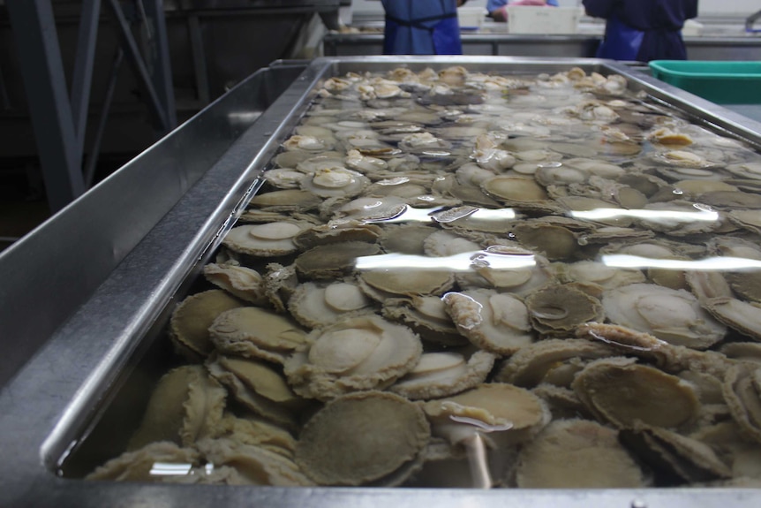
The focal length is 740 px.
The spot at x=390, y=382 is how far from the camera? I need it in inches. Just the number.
65.7
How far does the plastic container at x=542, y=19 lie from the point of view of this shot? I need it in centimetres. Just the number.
482.1
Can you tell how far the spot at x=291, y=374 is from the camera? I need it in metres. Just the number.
1.673
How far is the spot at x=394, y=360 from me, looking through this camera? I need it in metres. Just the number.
1.688
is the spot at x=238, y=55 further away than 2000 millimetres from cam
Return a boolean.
True
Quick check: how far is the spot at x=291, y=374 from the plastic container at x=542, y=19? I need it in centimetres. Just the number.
383.5
